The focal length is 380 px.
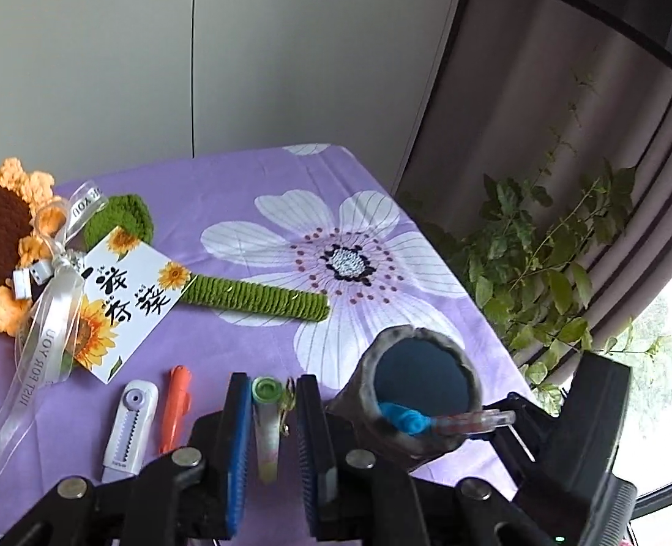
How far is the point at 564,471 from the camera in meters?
0.09

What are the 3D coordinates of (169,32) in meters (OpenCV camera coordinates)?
(-0.233, -0.369, 0.442)

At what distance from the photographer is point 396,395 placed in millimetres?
214

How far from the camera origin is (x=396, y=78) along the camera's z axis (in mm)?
723

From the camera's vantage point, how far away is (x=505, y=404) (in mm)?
218

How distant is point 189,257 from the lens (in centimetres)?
31.9

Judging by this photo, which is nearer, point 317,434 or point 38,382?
point 317,434

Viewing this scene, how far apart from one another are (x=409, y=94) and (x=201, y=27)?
0.48m

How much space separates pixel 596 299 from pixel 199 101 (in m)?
0.82

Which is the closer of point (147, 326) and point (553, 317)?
point (147, 326)

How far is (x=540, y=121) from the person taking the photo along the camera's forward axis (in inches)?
24.78

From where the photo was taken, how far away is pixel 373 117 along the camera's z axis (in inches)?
30.62

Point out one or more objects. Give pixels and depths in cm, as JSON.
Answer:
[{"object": "green-capped pen", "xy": [266, 430], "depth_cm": 11.5}]

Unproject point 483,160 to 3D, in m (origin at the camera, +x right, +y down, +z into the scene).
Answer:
(0.343, -0.256, 0.786)

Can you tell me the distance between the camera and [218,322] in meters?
0.28

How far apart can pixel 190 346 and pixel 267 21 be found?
0.53 metres

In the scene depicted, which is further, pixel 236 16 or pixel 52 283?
pixel 236 16

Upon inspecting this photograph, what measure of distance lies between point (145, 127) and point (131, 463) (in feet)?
1.79
